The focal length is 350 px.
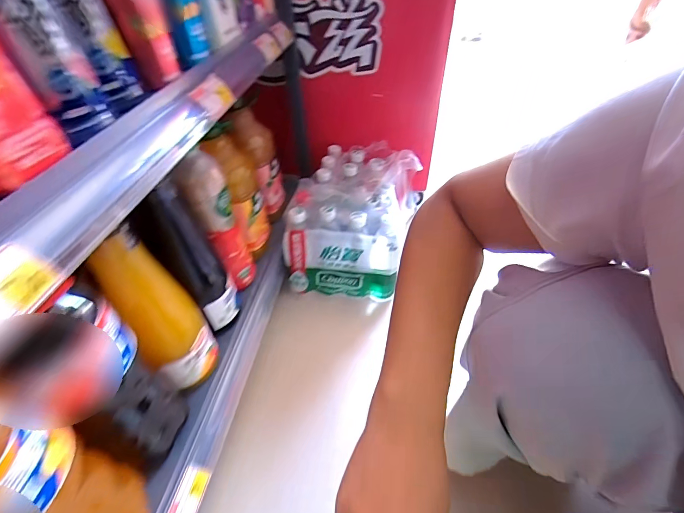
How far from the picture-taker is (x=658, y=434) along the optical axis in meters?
0.202

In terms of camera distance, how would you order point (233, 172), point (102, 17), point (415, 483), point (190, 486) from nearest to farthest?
point (415, 483), point (102, 17), point (190, 486), point (233, 172)

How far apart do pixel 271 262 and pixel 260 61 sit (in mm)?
392

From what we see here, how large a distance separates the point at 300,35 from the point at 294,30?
0.017 m

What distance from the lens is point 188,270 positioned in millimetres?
536

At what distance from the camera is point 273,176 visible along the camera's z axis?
78.9cm

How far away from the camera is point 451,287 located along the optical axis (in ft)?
1.055

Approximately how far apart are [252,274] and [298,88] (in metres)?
0.499

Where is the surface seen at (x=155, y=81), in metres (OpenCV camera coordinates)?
(-0.224, -0.210, 0.420)

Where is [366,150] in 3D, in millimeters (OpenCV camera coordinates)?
(60, -262, 867)

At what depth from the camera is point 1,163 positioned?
0.251 metres

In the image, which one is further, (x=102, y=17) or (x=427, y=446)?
(x=102, y=17)

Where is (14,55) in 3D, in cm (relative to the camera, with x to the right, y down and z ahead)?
(-25.0, -15.4, 26.7)

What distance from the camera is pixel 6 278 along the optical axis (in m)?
0.220

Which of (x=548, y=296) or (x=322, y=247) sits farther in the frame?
(x=322, y=247)

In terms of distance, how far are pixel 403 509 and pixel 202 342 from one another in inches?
15.71

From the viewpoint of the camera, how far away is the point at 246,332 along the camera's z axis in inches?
28.09

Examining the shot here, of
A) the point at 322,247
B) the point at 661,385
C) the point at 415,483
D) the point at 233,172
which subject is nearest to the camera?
the point at 661,385

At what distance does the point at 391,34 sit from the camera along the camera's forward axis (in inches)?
29.76

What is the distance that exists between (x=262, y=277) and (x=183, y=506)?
0.424 m

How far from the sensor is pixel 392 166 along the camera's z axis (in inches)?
32.48

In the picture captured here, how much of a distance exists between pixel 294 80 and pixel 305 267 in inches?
18.47
